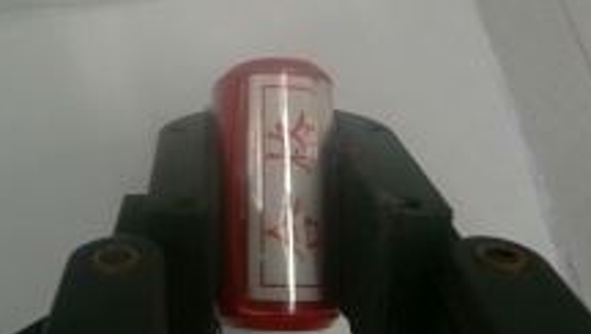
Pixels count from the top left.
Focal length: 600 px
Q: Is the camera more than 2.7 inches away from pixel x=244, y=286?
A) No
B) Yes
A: B) Yes
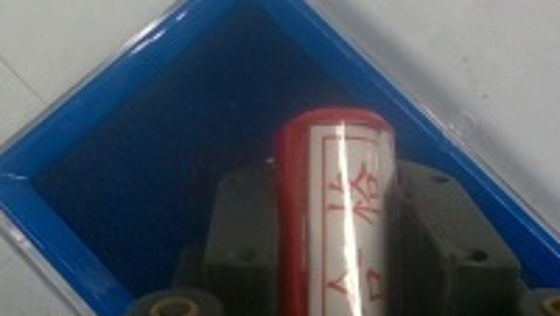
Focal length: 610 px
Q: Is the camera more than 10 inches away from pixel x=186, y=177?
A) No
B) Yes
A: A) No
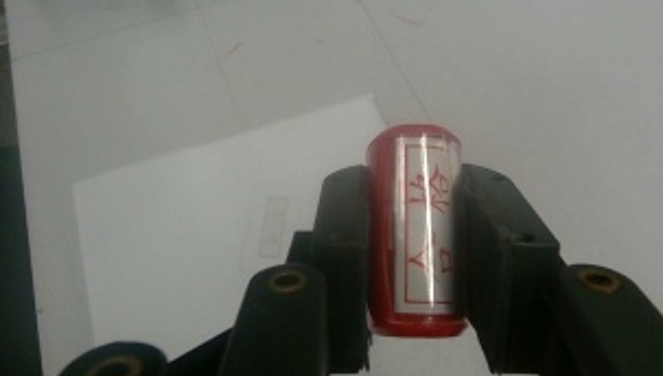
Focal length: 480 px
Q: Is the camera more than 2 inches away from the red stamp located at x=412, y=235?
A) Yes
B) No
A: A) Yes
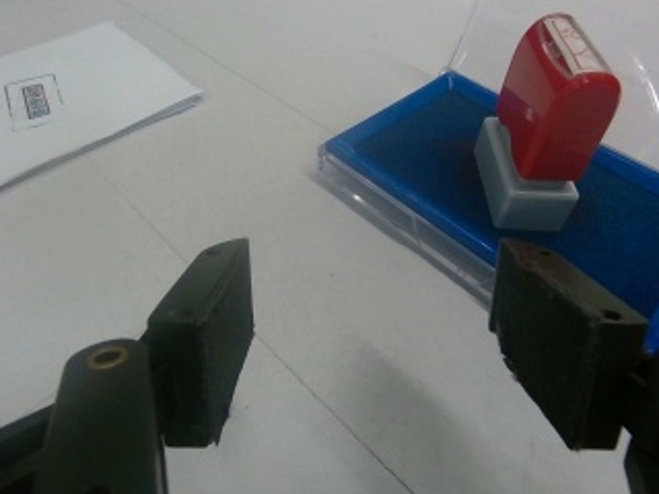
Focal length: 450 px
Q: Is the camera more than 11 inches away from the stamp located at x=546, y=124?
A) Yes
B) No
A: B) No
